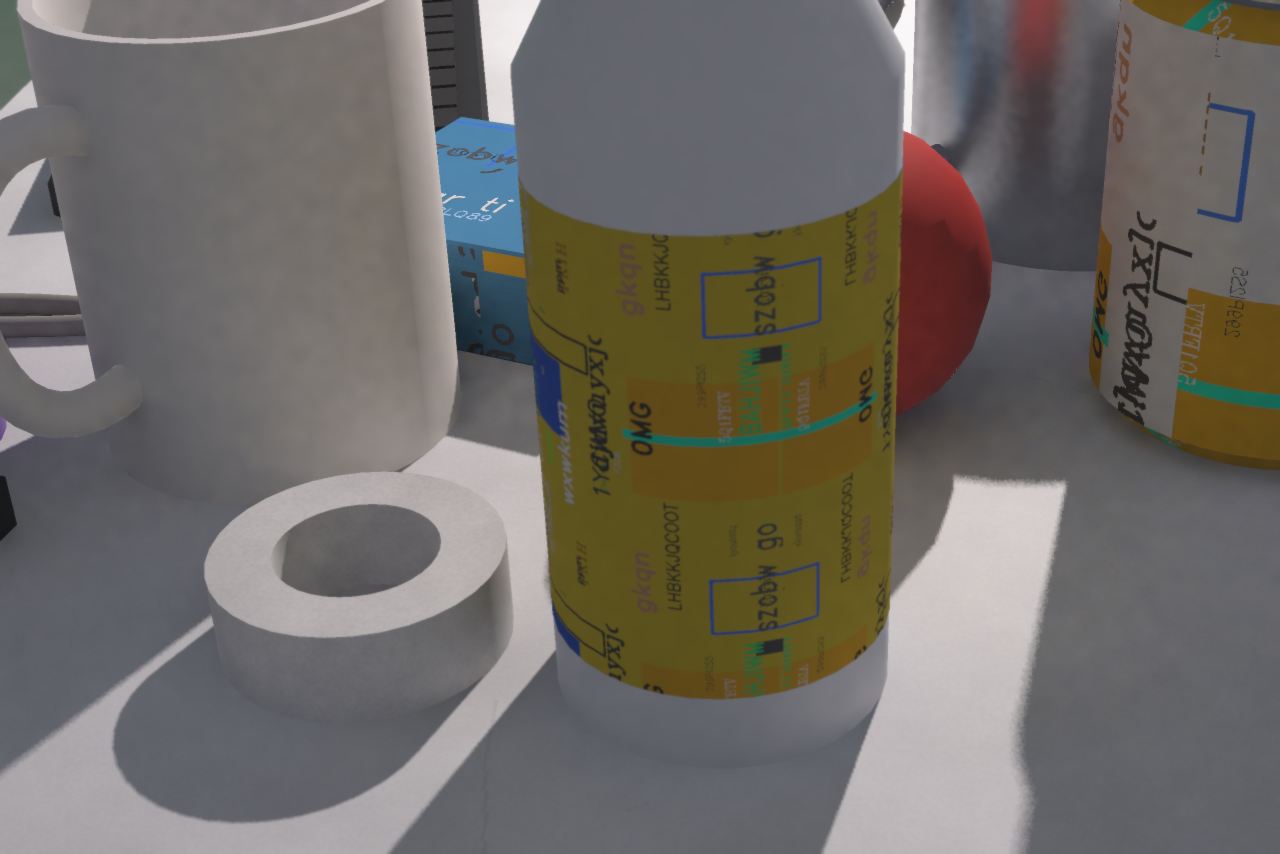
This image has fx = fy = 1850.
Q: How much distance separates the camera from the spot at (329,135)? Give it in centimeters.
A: Around 36.9 cm
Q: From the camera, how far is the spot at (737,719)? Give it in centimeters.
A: Around 31.4 cm
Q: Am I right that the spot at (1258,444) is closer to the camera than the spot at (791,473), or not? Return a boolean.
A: False
